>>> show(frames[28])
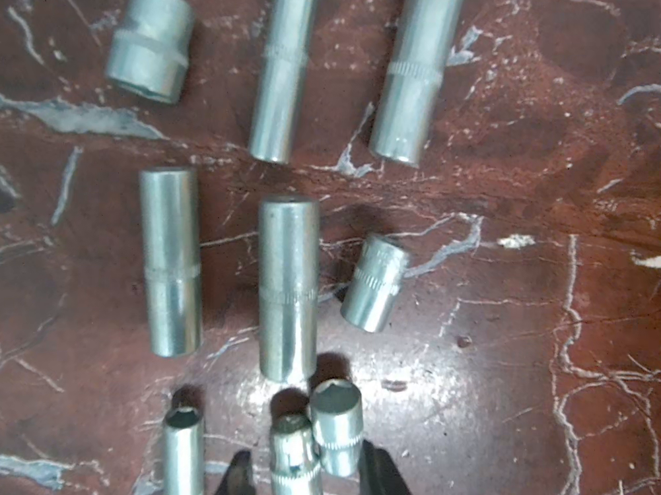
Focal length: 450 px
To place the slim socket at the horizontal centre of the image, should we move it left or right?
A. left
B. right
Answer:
B
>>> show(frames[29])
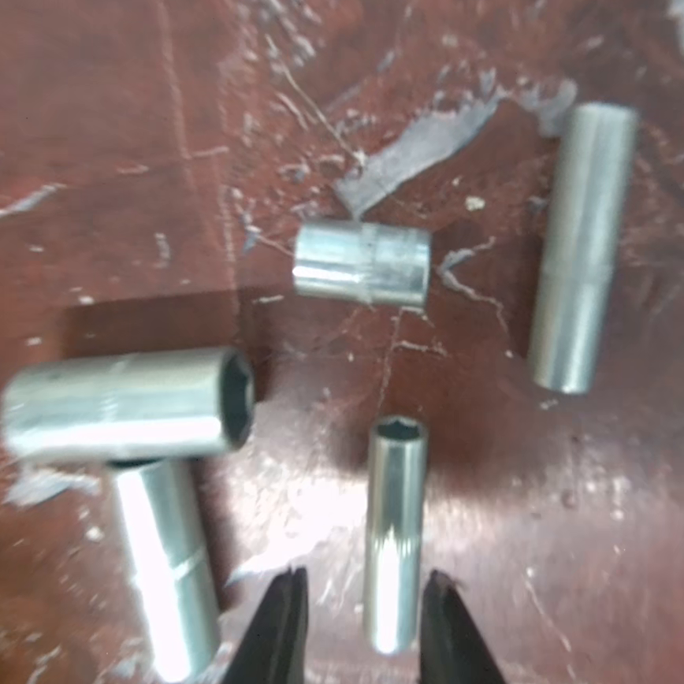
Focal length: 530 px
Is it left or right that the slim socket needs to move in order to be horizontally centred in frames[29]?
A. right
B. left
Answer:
B
